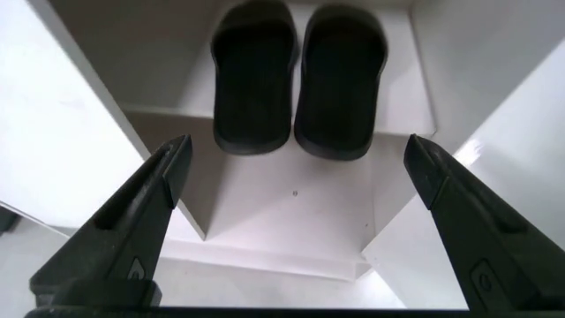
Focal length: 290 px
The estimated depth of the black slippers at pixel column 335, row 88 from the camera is thirty centimetres.
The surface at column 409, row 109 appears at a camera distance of thirty-one centimetres.
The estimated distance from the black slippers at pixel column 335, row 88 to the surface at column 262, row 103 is eight centimetres.
